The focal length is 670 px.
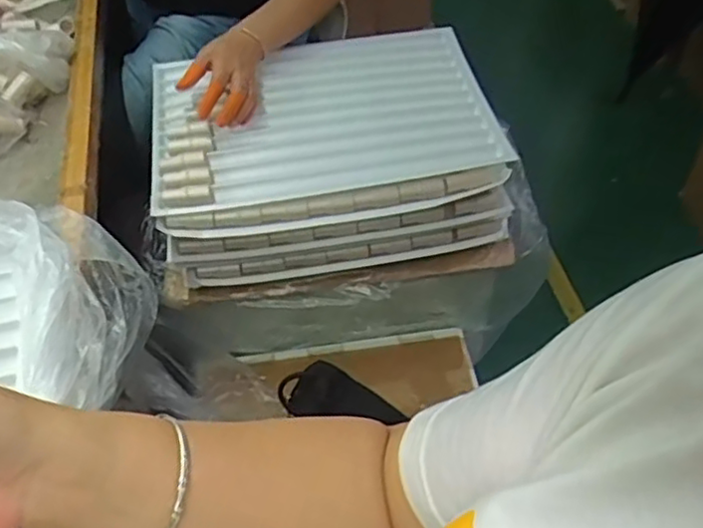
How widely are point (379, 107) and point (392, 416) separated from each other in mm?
425

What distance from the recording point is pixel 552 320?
1231 mm

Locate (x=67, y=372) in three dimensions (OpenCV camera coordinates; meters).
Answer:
(-0.234, 0.089, 0.548)

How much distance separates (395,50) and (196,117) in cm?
33.2

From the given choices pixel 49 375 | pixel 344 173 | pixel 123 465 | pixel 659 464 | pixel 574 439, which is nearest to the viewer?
pixel 659 464

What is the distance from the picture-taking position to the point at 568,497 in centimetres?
22.4

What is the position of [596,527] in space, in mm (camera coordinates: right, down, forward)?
(78, 84, 213)

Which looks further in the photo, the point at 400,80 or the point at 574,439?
the point at 400,80

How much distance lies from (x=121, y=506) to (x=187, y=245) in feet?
1.864

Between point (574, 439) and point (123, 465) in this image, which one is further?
point (123, 465)

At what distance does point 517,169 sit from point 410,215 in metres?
0.234

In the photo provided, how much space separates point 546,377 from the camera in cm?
27.3

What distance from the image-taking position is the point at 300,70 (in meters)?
0.984

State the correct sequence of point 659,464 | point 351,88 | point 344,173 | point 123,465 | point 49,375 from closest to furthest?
point 659,464, point 123,465, point 49,375, point 344,173, point 351,88

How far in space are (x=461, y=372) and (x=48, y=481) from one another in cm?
78.3

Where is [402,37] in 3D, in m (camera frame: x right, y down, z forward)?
(0.080, -0.352, 1.036)

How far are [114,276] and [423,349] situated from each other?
52.8 cm

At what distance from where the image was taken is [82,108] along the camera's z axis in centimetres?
81.7

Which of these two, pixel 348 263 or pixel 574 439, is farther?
pixel 348 263

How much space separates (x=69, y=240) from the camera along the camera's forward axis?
0.678 m

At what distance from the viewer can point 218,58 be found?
0.875 metres

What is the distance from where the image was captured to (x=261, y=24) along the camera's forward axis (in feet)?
4.179

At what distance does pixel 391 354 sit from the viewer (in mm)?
1021
